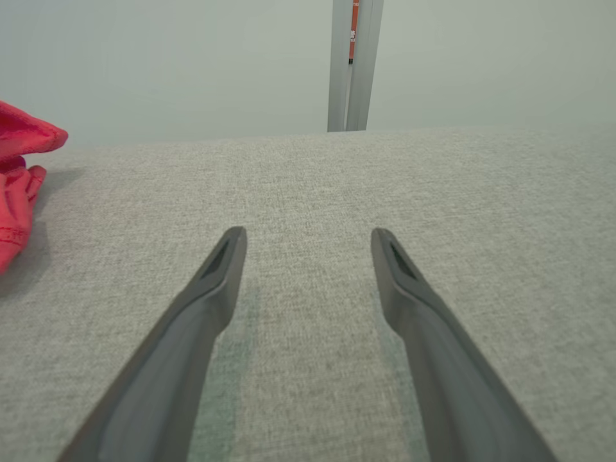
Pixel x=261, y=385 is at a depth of 9.1 cm.
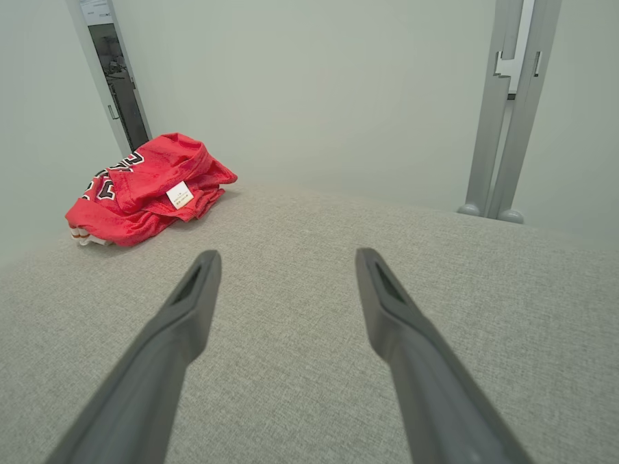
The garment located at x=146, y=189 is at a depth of 41.3 cm.
